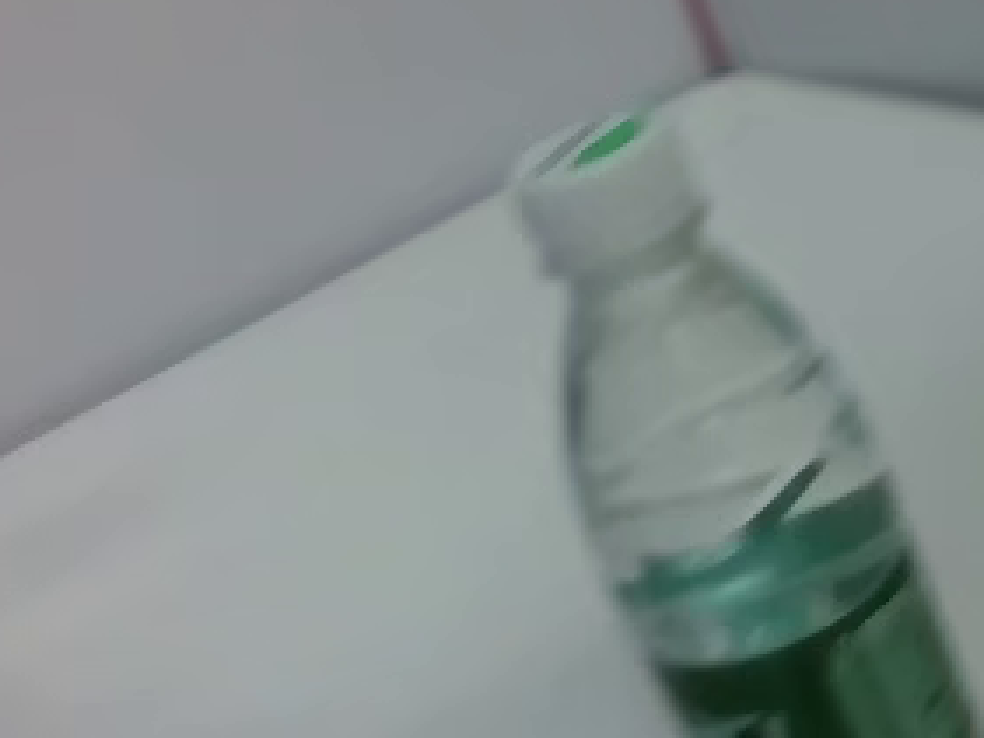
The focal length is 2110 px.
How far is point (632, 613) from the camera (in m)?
0.410
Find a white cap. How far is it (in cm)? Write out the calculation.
Position in the image: (600, 194)
Opposite edges: (527, 222), (686, 158)
Span in pixels = √((686 − 527)² + (222 − 158)²) = 171 px
Actual span ≈ 3.0 cm
Distance from the camera = focal length × actual span / span in pixels = 2110 × 3.0 / 171 = 37.0 cm
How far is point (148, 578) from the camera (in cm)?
72.3
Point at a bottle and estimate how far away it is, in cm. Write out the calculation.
Position in the image: (740, 519)
Opposite edges: (617, 593), (888, 480)
Span in pixels = √((888 − 617)² + (593 − 480)²) = 294 px
Actual span ≈ 5.6 cm
Distance from the camera = focal length × actual span / span in pixels = 2110 × 5.6 / 294 = 40.2 cm
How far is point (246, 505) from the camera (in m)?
0.748
